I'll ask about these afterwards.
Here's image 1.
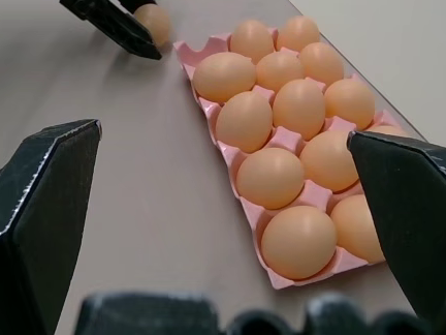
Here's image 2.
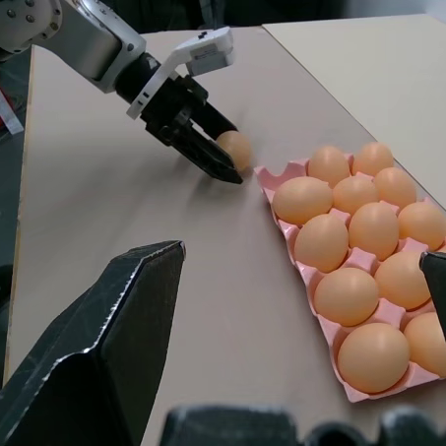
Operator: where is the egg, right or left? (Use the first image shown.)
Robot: Right.
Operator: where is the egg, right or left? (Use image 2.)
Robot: Right.
